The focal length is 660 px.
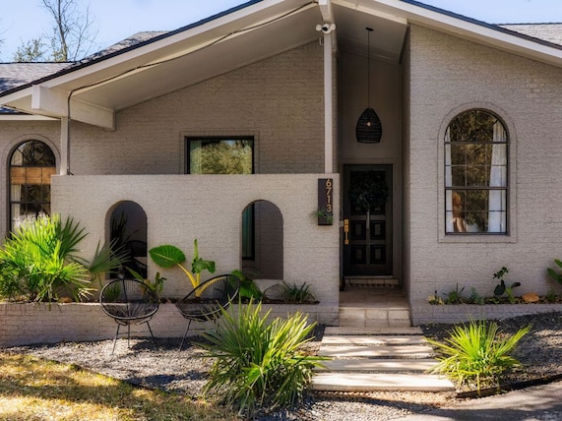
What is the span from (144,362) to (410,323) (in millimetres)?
4085

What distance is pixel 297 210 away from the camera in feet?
33.5

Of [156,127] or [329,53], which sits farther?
[156,127]

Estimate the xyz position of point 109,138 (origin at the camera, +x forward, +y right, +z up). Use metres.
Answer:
(12.92, -3.35, 1.41)

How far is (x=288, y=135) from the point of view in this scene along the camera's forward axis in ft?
41.5

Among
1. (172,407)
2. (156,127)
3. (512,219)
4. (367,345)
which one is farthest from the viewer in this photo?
(156,127)

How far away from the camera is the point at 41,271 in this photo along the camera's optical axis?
32.6 feet

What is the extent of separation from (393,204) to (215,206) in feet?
14.6

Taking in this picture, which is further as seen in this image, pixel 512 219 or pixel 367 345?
pixel 512 219

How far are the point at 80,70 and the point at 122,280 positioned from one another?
3321 millimetres

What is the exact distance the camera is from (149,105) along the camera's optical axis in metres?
12.9

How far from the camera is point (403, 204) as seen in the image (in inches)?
510

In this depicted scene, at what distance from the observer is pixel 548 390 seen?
6778 millimetres

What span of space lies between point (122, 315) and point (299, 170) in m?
4.70

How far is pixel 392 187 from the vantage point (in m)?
13.4

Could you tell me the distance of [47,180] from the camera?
13.0 metres

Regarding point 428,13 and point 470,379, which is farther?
point 428,13

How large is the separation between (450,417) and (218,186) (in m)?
5.47

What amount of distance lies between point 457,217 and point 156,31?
28.3ft

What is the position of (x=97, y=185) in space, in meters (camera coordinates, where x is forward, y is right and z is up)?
(10.60, -2.94, 0.40)

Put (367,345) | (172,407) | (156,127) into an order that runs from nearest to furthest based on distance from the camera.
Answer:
(172,407) < (367,345) < (156,127)

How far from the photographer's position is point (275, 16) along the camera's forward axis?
34.7 feet

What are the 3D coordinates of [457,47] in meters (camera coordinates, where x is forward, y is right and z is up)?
(10.44, 2.79, 2.58)
